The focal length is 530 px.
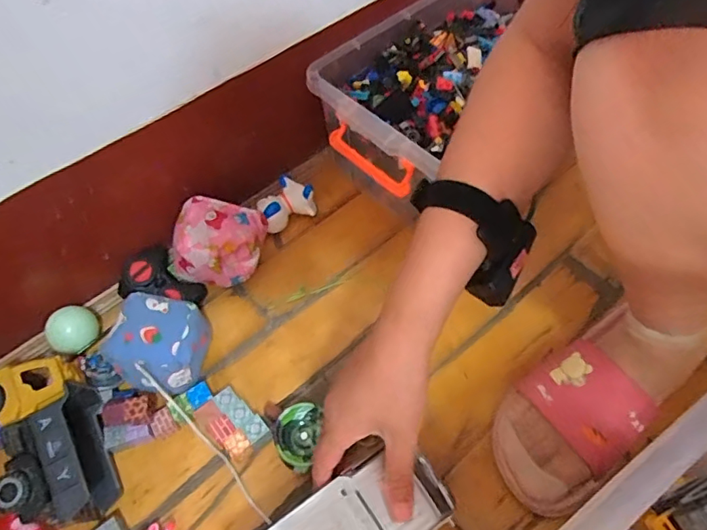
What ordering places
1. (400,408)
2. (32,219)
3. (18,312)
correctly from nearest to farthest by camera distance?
(400,408), (32,219), (18,312)

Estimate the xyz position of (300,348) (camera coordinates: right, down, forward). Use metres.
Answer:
(-0.056, 0.088, 0.554)

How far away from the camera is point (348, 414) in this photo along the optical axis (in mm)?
374

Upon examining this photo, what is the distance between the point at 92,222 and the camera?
526 millimetres

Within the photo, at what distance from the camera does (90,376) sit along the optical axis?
51.6 centimetres

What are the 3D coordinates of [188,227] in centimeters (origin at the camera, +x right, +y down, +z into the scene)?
(-17.0, -3.9, 54.2)

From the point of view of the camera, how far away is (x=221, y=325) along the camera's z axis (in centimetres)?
57.5

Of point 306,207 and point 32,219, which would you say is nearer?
point 32,219

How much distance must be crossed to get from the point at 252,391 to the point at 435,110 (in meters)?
0.35

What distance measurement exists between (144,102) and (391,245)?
0.988 ft

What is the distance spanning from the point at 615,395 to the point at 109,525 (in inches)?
17.54

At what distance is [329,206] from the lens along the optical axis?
663 millimetres

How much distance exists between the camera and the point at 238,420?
0.49 meters

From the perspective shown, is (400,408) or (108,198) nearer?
(400,408)

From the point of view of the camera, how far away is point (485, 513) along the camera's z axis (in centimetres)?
45.8

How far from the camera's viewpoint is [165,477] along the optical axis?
0.49 m

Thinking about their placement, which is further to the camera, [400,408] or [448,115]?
[448,115]

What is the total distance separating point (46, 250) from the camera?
0.51 metres

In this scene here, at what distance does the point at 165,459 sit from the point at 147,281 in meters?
0.18

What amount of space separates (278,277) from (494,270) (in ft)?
0.92

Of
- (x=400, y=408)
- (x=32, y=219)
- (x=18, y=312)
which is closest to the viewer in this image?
(x=400, y=408)

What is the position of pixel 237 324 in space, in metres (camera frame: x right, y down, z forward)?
(-0.127, 0.065, 0.576)

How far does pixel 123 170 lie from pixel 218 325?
0.613 feet
